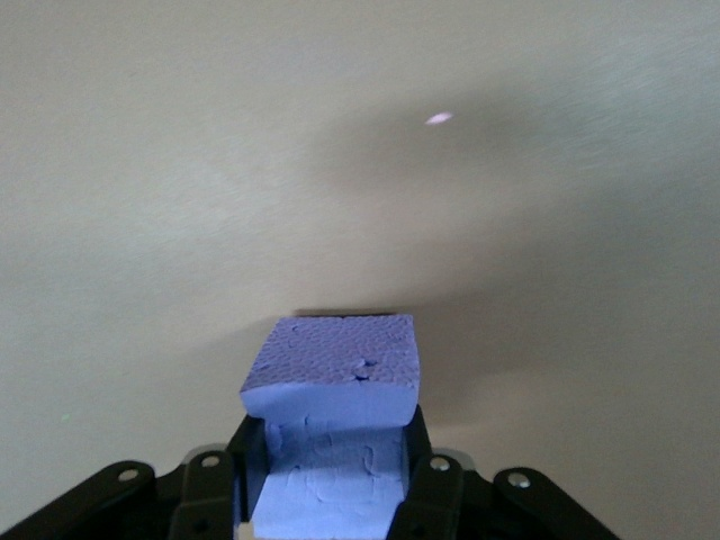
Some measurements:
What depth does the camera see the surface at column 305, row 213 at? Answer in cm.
About 19.4cm.
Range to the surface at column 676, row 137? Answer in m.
Roughly 0.180m.
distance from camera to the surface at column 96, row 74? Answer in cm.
Its depth is about 18.4cm.
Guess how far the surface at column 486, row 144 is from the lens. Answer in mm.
Depth: 184mm.
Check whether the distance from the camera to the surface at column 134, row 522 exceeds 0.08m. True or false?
true
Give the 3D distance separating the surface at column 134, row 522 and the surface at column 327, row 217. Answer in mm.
Around 130mm, point to point.
